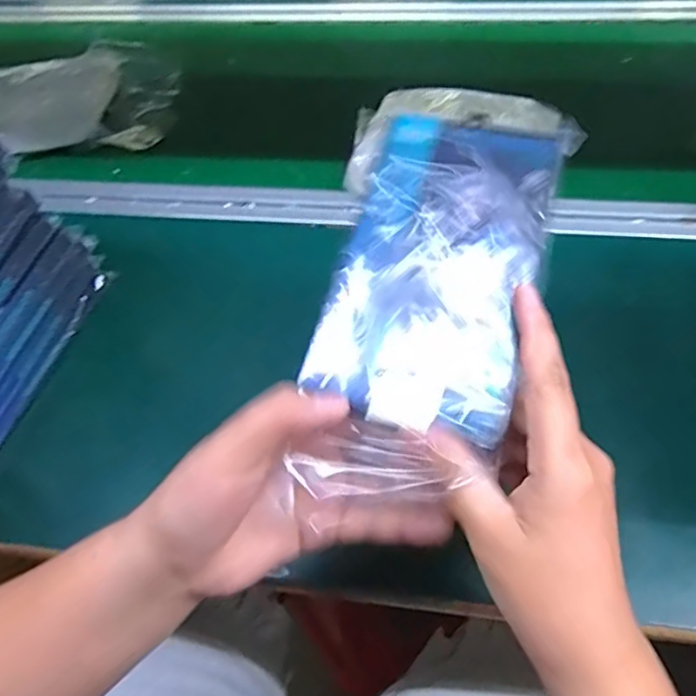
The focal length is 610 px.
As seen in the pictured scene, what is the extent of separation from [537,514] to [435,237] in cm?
13.7

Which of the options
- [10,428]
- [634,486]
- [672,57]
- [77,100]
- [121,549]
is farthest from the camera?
[77,100]

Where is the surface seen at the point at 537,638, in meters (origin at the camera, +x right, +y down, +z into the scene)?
(0.074, 0.112, 0.232)

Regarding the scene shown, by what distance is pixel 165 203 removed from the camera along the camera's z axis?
59.4cm

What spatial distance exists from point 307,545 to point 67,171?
51.5cm

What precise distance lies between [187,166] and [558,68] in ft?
1.370

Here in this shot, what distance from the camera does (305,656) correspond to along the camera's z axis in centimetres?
90.2

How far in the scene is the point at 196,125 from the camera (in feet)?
2.188

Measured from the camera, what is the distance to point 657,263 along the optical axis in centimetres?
46.0

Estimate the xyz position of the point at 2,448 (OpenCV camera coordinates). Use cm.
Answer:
(-23.8, 6.9, 46.2)

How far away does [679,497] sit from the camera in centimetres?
35.7

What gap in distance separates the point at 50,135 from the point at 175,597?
55.6 cm

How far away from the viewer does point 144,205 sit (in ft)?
1.973

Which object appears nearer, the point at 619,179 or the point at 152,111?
the point at 619,179

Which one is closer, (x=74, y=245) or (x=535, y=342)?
(x=535, y=342)

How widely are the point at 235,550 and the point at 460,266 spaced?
16.6 cm

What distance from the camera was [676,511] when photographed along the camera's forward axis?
353 millimetres

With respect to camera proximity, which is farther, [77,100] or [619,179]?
[77,100]

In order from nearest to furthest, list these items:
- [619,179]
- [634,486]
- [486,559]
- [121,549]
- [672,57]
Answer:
[486,559] → [121,549] → [634,486] → [619,179] → [672,57]

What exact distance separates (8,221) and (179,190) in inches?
7.25

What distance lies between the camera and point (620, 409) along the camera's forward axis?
1.289 ft

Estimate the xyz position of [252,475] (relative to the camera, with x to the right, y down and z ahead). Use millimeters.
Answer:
(-39, 54, 269)

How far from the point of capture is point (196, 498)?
0.263 meters
